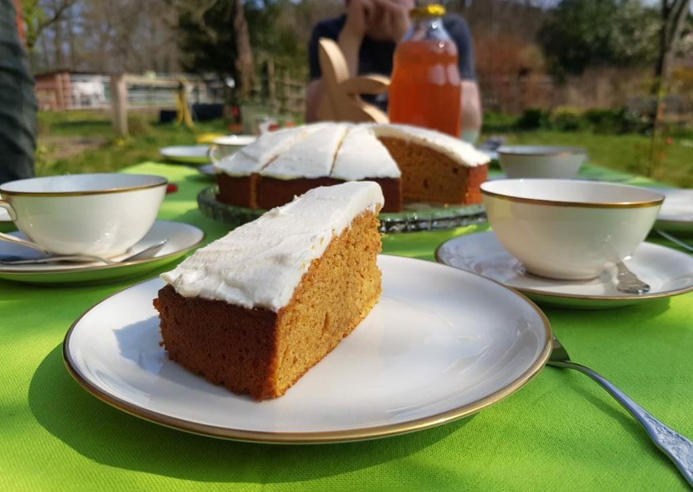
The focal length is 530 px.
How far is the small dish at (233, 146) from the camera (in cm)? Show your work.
Edges: (209, 160), (255, 136)
Real size across the line of sight ≈ 7.2 cm
Apparent size = sqrt((255 - 209)^2 + (160 - 136)^2) = 52 px
Distance from the camera = focal length * real size / apparent size = 530 * 7.2 / 52 = 73.4 cm
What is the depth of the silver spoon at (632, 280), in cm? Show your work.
Edges: (616, 264), (647, 292)
Real size across the line of sight ≈ 2.5 cm
Apparent size = sqrt((647 - 616)^2 + (292 - 264)^2) = 42 px
Distance from the camera = focal length * real size / apparent size = 530 * 2.5 / 42 = 31.5 cm
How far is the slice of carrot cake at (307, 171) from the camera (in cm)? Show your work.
Edges: (257, 206), (345, 124)
Real size across the line of sight ≈ 11.9 cm
Apparent size = sqrt((345 - 257)^2 + (206 - 124)^2) = 120 px
Distance from the camera = focal length * real size / apparent size = 530 * 11.9 / 120 = 52.6 cm
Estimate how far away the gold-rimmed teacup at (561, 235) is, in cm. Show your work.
Edges: (479, 188), (664, 198)
Real size across the line of sight ≈ 11.4 cm
Apparent size = sqrt((664 - 479)^2 + (198 - 188)^2) = 185 px
Distance from the camera = focal length * real size / apparent size = 530 * 11.4 / 185 = 32.7 cm
